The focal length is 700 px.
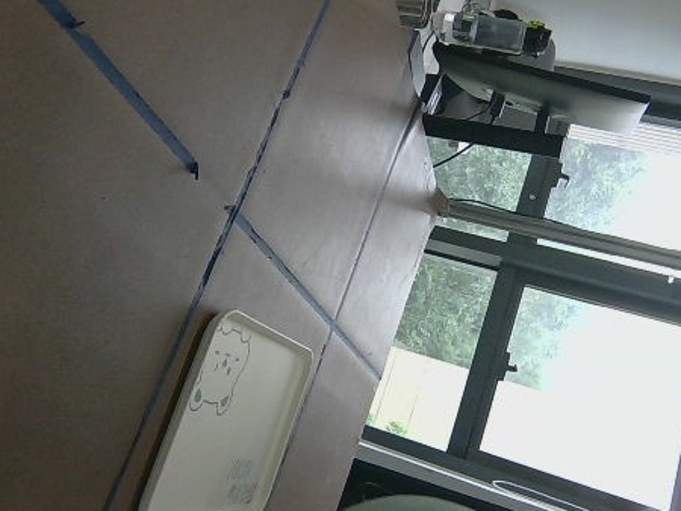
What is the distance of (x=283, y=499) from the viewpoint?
1017mm

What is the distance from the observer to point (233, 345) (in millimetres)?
733

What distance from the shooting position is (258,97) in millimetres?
654

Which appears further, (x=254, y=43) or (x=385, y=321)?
(x=385, y=321)

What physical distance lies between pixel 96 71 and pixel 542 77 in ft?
2.322

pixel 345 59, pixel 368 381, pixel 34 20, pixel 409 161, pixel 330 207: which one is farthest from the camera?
pixel 368 381

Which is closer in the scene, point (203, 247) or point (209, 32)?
point (209, 32)

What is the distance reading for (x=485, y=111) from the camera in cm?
126.7

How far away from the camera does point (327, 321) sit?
100.5cm

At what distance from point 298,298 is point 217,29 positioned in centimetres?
39.5

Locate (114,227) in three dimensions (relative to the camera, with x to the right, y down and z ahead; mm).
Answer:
(-162, -20, 510)

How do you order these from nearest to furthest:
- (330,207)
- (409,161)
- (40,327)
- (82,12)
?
1. (82,12)
2. (40,327)
3. (330,207)
4. (409,161)

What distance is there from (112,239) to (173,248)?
7.9cm

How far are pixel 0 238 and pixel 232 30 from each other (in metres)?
0.268

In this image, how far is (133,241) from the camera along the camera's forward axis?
535mm

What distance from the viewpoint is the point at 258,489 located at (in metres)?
0.904

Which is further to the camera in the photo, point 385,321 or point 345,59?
point 385,321

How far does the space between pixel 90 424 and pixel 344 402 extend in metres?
0.693

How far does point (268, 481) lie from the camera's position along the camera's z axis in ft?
3.028

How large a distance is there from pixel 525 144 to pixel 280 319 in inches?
24.66

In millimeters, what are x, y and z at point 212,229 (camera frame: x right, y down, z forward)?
(-115, -24, 638)

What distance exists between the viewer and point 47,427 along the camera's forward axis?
1.631 feet

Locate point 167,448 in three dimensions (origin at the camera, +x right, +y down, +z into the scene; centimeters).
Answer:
(-15.8, 17.6, 65.0)
